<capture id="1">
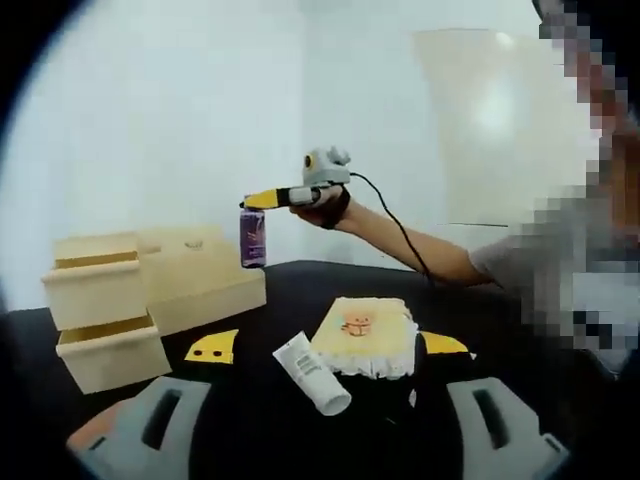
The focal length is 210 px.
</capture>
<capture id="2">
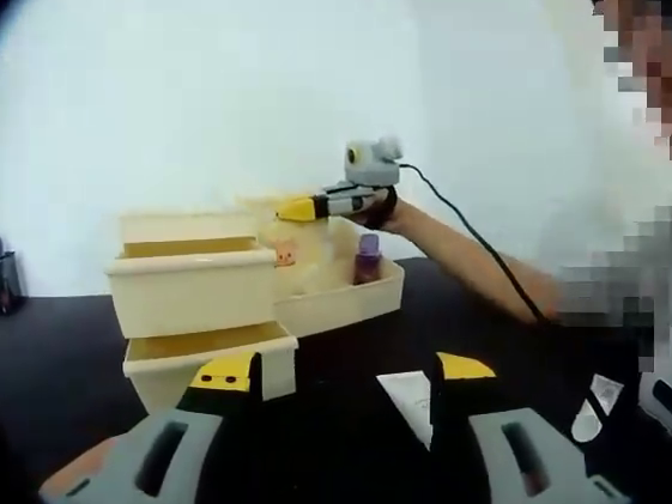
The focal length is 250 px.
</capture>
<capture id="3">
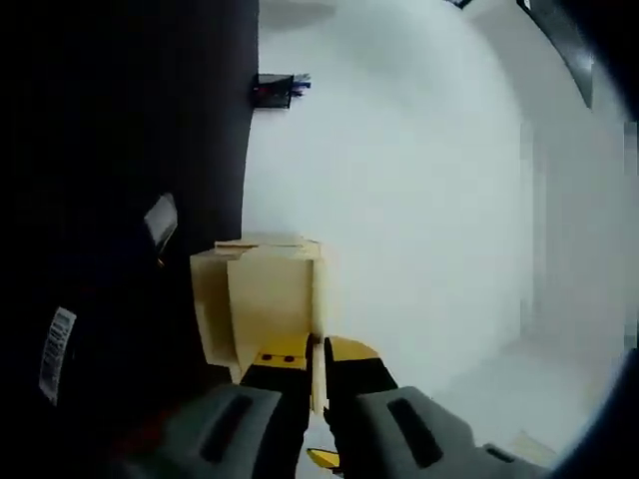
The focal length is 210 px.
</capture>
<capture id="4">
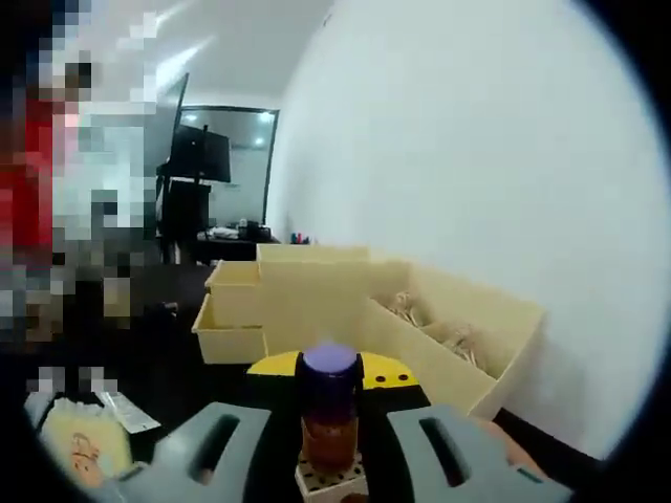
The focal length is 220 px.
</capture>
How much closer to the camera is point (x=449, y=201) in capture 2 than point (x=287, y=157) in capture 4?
80.9cm

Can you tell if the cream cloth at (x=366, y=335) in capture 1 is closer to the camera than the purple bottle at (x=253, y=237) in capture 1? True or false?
true

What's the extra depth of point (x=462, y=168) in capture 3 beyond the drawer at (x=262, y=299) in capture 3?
53.2cm

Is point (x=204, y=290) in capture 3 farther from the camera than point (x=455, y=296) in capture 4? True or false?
false

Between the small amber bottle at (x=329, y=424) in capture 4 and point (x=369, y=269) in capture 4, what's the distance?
22.1cm

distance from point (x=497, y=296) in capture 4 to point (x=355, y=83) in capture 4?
67.5cm

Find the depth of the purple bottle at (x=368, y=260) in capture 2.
35.7cm

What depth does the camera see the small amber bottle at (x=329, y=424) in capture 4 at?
9.0cm

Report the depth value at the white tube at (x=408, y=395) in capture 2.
17.7cm

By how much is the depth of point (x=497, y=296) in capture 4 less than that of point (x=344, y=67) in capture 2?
32.6cm

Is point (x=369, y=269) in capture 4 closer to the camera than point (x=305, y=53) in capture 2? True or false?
true

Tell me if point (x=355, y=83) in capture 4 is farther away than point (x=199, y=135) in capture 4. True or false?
false

